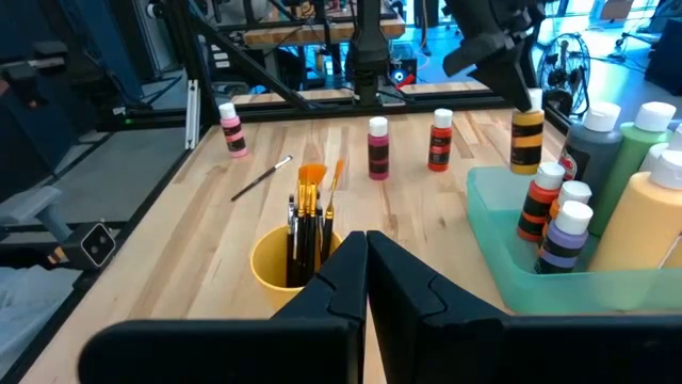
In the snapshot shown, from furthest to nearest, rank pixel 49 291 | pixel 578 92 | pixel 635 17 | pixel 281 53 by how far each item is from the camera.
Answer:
pixel 635 17, pixel 578 92, pixel 281 53, pixel 49 291

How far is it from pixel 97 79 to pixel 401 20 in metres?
1.36

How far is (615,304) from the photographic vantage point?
0.33 metres

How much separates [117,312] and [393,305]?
419mm

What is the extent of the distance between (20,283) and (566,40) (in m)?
2.89

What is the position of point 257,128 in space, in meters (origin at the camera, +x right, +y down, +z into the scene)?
(-0.180, -0.131, 0.763)

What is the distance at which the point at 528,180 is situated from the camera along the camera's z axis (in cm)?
45.3

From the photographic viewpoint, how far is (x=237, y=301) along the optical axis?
1.268 ft

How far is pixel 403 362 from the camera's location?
7.1cm

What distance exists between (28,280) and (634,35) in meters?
4.85

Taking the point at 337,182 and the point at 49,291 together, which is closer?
the point at 337,182

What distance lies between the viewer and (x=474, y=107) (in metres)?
0.76

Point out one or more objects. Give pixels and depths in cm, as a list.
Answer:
- round-capped orange bottle (526, 139): 39.0 cm

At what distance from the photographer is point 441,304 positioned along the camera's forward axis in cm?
6.2

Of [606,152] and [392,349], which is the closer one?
[392,349]

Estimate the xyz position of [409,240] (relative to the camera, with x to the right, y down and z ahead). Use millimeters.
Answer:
(91, 68, 447)

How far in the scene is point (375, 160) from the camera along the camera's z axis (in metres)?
0.54

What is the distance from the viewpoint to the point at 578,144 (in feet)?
1.21
